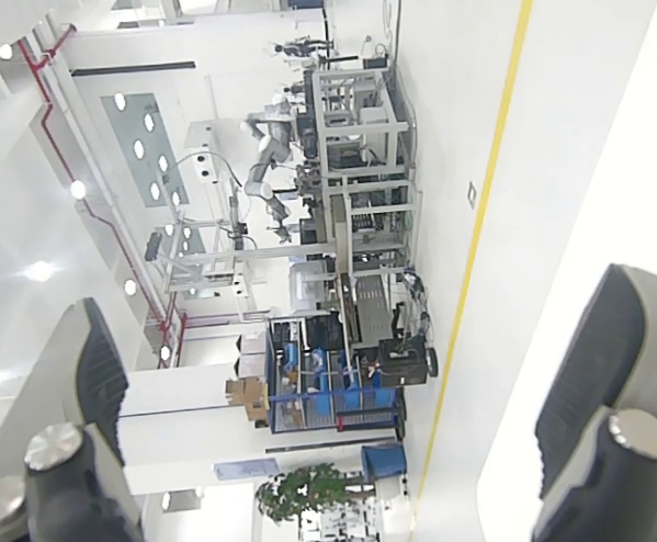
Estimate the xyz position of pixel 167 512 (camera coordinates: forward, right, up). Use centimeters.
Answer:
(679.5, -219.5, -331.0)

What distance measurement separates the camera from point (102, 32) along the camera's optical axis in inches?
219.45

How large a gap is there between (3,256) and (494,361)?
15.858ft

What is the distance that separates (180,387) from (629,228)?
235.76 inches

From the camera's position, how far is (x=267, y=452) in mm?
5559

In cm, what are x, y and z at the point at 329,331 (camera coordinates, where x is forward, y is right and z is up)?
(531.1, 2.5, -65.0)

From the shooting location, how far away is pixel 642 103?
32.9cm

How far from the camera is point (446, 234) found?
11.745 feet

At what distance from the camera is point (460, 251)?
128.36 inches

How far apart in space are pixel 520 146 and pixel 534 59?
0.38 m

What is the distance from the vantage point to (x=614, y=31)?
4.774 ft

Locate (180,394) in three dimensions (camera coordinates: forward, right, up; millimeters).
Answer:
(5822, -1732, -1450)

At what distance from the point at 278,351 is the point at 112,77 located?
3846mm

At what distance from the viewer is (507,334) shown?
254.9cm

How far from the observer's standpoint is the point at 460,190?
313.2cm

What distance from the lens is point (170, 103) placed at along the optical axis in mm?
6030

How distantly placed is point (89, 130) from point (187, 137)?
1.14 meters

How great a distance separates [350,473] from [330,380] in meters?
1.39
